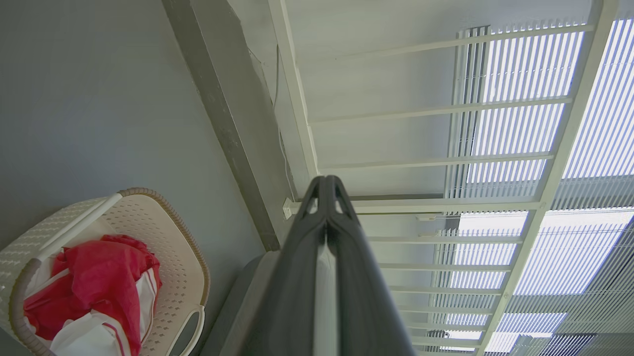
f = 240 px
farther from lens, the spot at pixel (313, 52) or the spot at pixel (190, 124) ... the spot at pixel (313, 52)
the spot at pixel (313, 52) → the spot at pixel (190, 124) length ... 48.0 centimetres
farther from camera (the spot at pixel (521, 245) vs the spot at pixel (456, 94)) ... the spot at pixel (521, 245)
